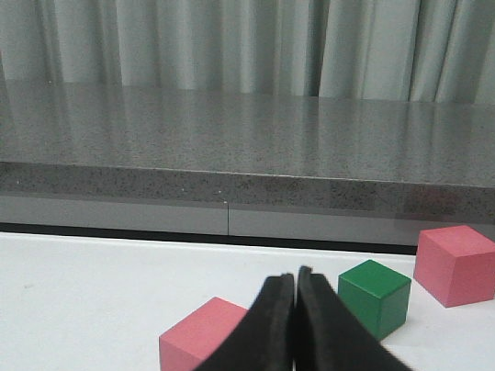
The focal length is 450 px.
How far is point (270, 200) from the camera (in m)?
0.54
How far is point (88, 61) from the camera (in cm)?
113.5
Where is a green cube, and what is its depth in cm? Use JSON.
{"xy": [374, 291], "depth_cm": 39.5}
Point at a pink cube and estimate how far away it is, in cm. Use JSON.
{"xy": [457, 266], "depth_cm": 44.4}
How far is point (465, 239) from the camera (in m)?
0.47
